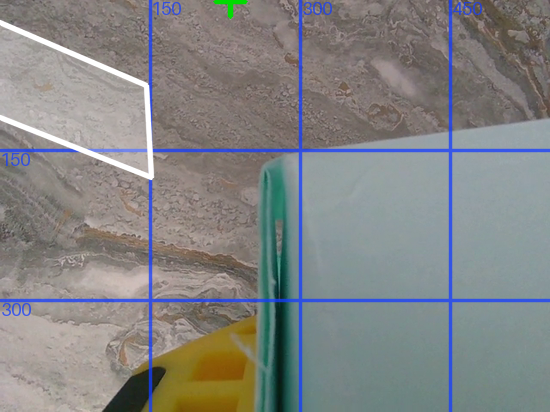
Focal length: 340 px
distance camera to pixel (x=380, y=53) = 20 centimeters.
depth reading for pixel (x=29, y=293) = 16 centimeters.
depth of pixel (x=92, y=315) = 17 centimeters.
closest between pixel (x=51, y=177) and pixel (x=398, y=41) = Pixel (x=51, y=177).
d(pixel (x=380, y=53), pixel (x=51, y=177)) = 20 centimeters.
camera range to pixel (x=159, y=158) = 18 centimeters.
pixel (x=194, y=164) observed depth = 18 centimeters.
